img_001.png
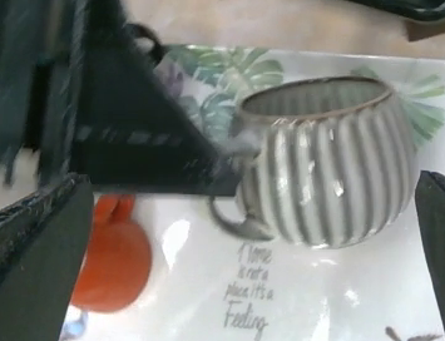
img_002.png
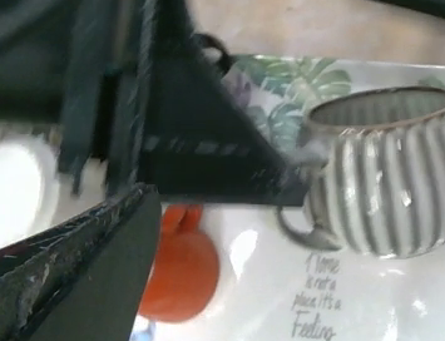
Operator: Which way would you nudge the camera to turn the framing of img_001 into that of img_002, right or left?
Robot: left
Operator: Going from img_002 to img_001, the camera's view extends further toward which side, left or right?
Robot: right
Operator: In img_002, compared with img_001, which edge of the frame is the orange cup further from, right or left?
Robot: left
